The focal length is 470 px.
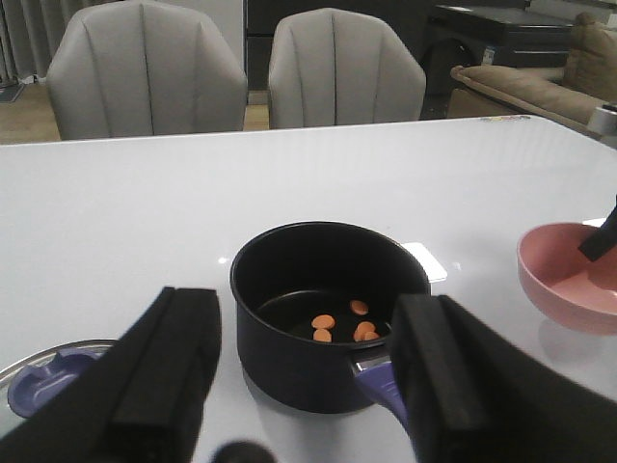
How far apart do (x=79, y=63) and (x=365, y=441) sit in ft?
3.602

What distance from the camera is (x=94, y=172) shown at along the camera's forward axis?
728 millimetres

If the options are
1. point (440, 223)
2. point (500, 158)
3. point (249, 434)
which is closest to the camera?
point (249, 434)

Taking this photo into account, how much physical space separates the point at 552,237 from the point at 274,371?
323mm

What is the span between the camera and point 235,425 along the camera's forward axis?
373 mm

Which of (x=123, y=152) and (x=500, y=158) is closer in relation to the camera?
(x=123, y=152)

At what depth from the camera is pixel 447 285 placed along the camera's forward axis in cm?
53.6

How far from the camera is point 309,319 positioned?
474 mm

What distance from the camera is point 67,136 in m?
1.154

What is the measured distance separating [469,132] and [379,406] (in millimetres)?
735

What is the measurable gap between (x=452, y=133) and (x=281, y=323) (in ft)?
2.173

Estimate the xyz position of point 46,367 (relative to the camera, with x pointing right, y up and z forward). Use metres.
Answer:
(-0.191, -0.115, 0.346)

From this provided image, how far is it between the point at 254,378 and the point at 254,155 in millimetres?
483

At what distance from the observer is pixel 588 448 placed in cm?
6.3

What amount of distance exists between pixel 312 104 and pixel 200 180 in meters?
0.719

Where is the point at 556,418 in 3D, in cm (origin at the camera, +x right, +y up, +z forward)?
(3.6, -3.0, 6.9)

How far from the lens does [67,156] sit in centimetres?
76.7

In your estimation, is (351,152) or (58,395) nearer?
(58,395)

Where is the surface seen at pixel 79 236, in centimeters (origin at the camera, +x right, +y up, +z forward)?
(-28.0, -3.3, 57.9)

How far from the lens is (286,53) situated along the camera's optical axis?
4.171 ft

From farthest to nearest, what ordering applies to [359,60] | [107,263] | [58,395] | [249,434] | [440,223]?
[359,60]
[440,223]
[107,263]
[249,434]
[58,395]

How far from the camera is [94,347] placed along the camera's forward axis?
0.423 metres

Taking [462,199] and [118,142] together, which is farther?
[118,142]
